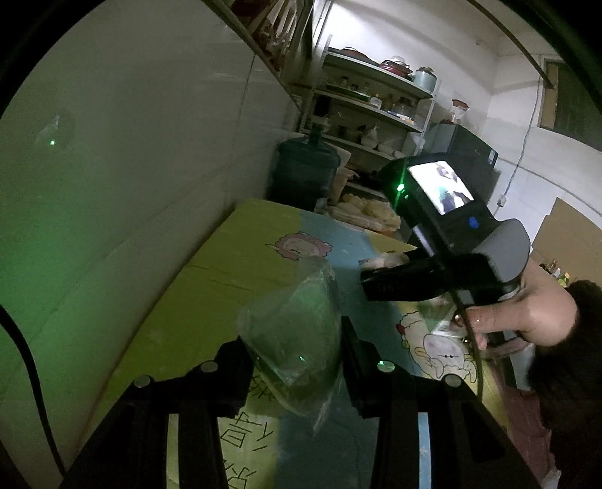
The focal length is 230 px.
[request] The play mat seen at (226, 263) closer than 60 centimetres to the lens?
[reply] Yep
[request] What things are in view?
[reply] Plastic bag, cartoon-print mat, handheld device with a screen, hand, large water bottle, shelves, walls
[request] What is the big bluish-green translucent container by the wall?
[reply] A large water bottle
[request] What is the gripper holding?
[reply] The gripper is holding a crumpled clear plastic bag.
[request] If you stretched a string from the white wall seen at (132, 151) straight to the play mat seen at (226, 263), how long would it be? In centimetres, please. Number only.
[reply] 16.2
[request] Give me the difference in range between point (298, 96) and the white wall seen at (132, 151), the first being farther. In centimetres, please. Number only.
[reply] 103.0
